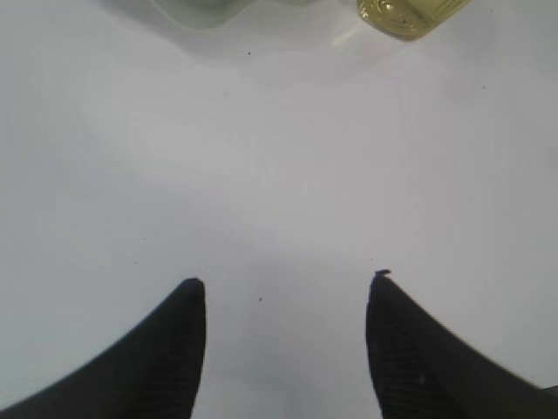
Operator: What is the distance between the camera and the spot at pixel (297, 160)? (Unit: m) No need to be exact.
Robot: 0.31m.
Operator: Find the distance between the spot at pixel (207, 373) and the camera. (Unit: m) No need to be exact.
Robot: 0.30m.
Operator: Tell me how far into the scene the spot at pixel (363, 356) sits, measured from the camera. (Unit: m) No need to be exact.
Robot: 0.32m.
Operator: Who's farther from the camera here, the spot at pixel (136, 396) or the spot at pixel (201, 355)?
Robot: The spot at pixel (201, 355).
